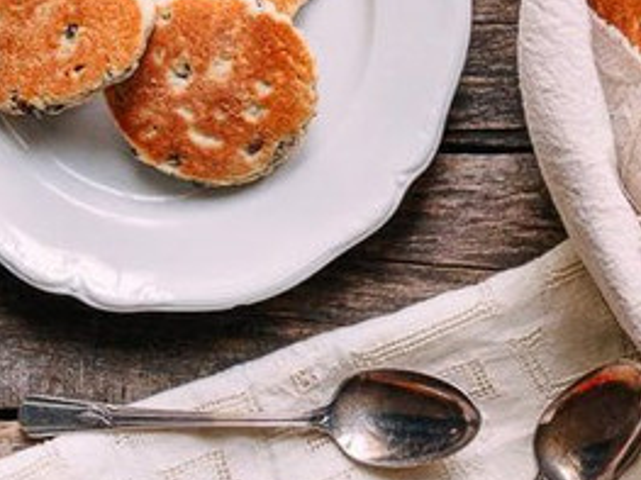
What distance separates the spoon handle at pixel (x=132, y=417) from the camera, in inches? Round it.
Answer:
32 inches.
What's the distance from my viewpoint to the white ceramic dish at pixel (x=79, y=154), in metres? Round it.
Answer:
0.81 metres.
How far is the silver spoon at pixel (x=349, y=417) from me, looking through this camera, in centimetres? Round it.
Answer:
81 centimetres.
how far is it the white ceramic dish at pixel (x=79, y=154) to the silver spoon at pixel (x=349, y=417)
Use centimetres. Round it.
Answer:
12 centimetres.
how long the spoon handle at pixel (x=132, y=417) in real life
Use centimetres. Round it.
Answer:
9 centimetres.
